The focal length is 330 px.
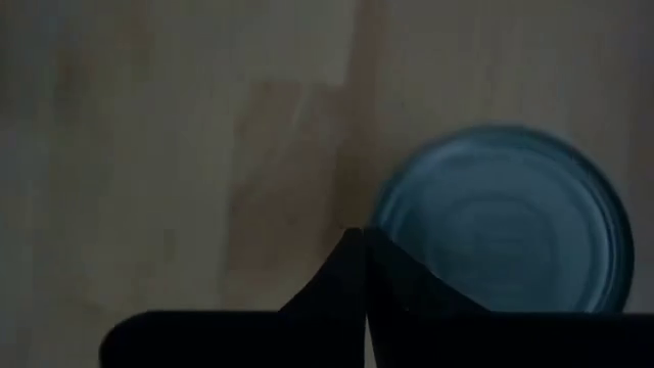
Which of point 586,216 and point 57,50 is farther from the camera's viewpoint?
point 57,50

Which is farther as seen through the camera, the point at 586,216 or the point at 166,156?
the point at 166,156

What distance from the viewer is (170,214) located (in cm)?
15.4

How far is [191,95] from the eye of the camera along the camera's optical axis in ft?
0.50

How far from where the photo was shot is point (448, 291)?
0.210ft

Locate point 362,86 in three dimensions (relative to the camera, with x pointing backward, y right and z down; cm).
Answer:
(-14.3, 1.5, -4.3)

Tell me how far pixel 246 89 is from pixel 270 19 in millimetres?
32

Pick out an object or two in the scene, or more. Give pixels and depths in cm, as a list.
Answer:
- silver-topped tin (507, 221): 13.7 cm

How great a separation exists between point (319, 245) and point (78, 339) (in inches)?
5.09

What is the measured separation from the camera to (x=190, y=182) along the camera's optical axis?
15.3cm

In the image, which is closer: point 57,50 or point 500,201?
point 500,201

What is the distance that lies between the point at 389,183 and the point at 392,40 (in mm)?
61

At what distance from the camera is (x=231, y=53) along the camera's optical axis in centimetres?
14.9

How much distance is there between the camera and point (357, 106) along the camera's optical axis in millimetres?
144

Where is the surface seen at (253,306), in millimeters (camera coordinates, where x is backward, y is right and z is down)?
(-151, -34, 55)

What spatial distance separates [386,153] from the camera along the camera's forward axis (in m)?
0.14

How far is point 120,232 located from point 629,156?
0.740 feet

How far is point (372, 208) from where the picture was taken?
5.67 inches
